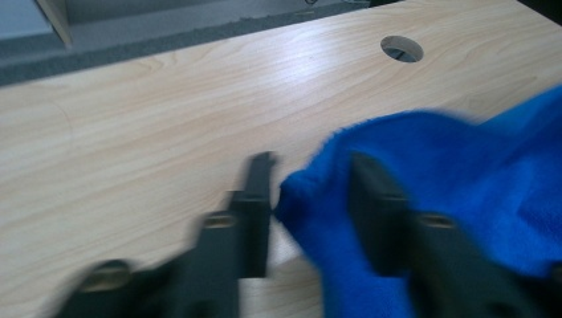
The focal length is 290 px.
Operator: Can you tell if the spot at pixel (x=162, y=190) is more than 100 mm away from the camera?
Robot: Yes
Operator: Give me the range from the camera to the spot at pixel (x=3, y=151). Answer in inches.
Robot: It's roughly 8.3 in from the lens.
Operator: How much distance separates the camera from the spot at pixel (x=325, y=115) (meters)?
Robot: It's roughly 0.258 m from the lens.
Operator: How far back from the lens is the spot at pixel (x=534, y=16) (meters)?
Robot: 0.395 m.
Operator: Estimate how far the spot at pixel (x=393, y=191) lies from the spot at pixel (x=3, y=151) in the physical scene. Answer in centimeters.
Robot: About 27.1 cm apart.
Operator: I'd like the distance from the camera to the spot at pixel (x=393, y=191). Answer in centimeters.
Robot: I'd estimate 8.2 cm.
